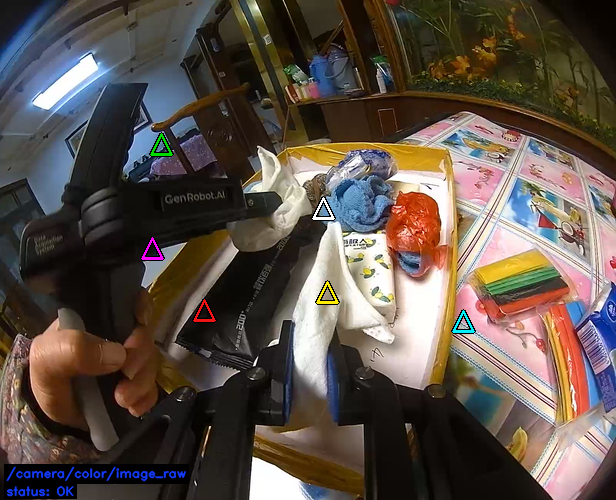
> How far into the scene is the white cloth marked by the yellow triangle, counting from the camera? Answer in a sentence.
I'd estimate 0.108 m.
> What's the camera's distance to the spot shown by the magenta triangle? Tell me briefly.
0.091 m from the camera.
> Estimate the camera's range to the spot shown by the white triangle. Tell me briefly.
Looks like 0.182 m.
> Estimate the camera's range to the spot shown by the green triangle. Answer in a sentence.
I'd say 3.410 m.
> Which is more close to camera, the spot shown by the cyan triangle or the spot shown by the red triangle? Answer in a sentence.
The closer one is the spot shown by the cyan triangle.
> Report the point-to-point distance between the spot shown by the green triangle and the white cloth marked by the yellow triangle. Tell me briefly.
4.829 m
